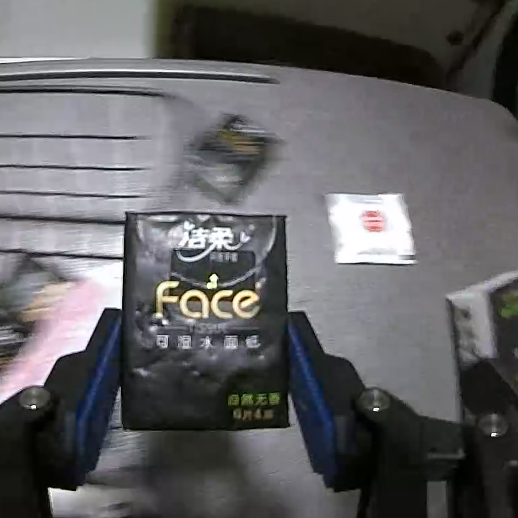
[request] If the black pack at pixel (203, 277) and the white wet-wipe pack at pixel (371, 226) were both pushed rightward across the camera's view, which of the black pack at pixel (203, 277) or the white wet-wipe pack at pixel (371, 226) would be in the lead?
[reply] the white wet-wipe pack
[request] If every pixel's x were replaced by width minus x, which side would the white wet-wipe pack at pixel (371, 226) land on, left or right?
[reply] left
